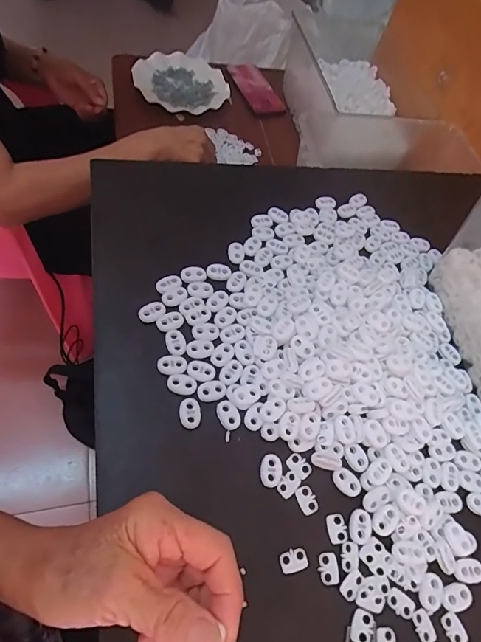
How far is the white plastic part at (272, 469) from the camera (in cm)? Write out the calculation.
Edges: (271, 453), (271, 488)
Real size ≈ 2.5 cm
Size in the image = 488 − 453 = 35 px
Focal length ≈ 420 px
Distance from the camera = focal length × real size ÷ size in the image = 420 × 2.5 ÷ 35 = 30.0 cm
